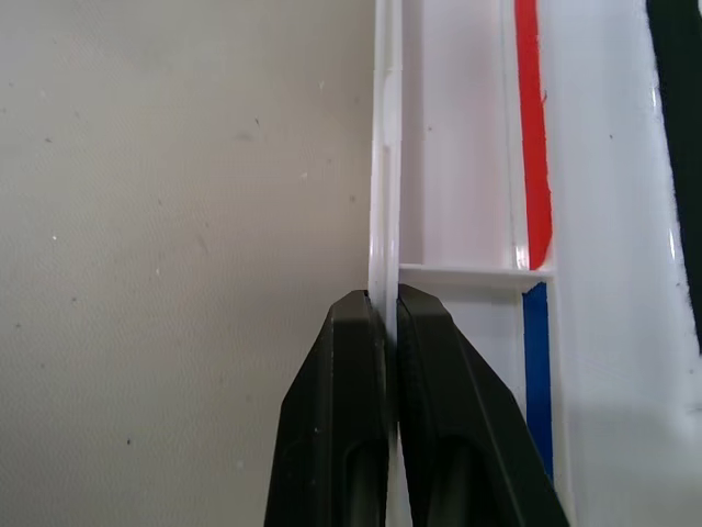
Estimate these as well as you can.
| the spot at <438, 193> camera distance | 11.4 centimeters |
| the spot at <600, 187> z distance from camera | 11.5 centimeters |
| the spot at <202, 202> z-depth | 11.2 centimeters |
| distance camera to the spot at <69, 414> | 9.9 centimeters |
